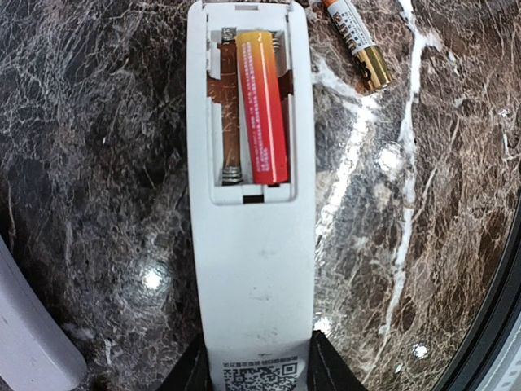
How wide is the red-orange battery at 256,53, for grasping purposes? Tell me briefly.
The red-orange battery at 256,53: about 1.0 centimetres.
